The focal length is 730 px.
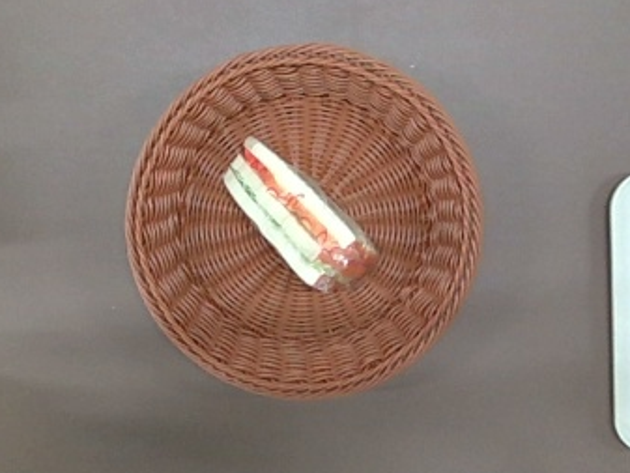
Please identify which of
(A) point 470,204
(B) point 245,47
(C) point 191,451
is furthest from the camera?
(C) point 191,451

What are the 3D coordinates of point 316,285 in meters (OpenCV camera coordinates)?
(0.001, 0.039, 0.579)

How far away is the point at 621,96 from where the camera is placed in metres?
0.617

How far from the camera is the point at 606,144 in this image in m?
0.622

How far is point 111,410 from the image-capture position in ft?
2.102

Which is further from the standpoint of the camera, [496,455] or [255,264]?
[496,455]

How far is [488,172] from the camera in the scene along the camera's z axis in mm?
626

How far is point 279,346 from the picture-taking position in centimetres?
60.8

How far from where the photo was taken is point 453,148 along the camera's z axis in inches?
22.04

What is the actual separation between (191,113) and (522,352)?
1.158ft

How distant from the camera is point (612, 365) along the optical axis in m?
0.645

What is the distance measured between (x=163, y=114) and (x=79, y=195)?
0.119 m

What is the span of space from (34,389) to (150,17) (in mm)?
338

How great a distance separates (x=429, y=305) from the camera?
58.8 cm

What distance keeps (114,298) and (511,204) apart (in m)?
0.353

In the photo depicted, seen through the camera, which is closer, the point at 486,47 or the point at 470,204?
the point at 470,204

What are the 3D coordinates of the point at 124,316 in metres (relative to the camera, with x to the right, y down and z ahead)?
(-0.167, 0.071, 0.631)

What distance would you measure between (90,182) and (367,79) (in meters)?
0.248

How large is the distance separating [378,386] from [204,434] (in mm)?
162

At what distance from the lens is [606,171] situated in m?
0.625

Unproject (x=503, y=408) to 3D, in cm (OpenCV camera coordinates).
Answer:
(17.0, 15.5, 65.0)

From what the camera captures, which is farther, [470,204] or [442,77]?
[442,77]

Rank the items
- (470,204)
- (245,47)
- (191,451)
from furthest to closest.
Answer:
(191,451) > (245,47) > (470,204)
